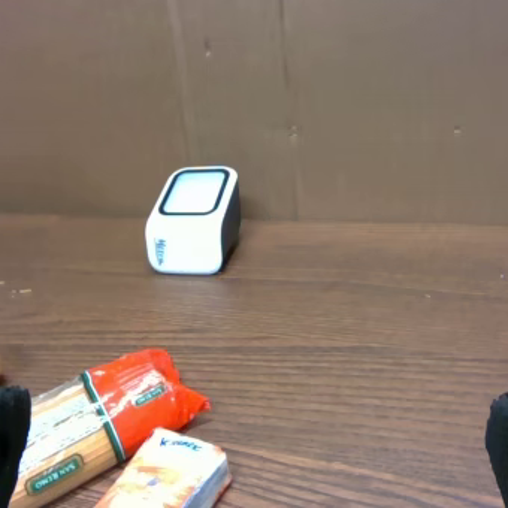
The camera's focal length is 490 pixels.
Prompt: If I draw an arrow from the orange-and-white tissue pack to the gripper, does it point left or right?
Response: Right

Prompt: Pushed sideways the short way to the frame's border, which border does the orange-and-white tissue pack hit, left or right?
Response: Left

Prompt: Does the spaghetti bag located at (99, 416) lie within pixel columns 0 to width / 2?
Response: Yes

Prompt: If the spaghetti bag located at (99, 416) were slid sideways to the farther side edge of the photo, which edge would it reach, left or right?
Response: Right

